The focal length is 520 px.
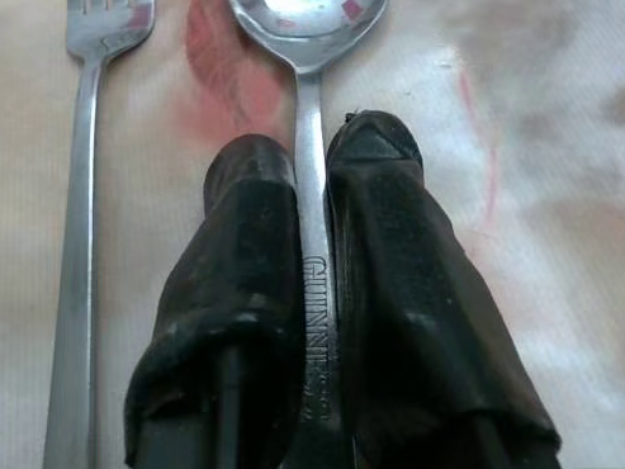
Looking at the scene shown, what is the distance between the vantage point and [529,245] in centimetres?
9.6

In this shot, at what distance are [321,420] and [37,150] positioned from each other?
0.081 meters

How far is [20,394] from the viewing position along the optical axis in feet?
0.285

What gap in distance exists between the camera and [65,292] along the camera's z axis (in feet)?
0.283

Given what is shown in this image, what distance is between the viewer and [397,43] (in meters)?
0.114

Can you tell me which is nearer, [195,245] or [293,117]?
[195,245]

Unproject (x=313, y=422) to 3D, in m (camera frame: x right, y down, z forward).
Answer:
(0.000, 0.027, 0.076)

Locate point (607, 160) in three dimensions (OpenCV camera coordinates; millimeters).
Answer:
(56, -14, 98)

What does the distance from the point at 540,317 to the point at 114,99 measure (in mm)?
96

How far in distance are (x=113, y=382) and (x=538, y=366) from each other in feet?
0.233

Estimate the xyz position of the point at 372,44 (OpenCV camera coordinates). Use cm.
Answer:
(1.3, -4.3, 11.4)

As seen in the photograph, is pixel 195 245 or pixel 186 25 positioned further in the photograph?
pixel 186 25

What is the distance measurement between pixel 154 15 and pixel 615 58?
102mm

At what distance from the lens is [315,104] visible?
0.341 feet

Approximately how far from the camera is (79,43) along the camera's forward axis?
0.368 feet

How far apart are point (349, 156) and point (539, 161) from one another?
39 millimetres

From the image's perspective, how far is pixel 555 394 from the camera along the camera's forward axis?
8.7 centimetres

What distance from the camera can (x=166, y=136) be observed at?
0.109m

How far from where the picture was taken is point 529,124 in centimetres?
10.4

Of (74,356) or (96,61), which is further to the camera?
(96,61)

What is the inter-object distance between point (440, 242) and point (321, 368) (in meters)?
0.026
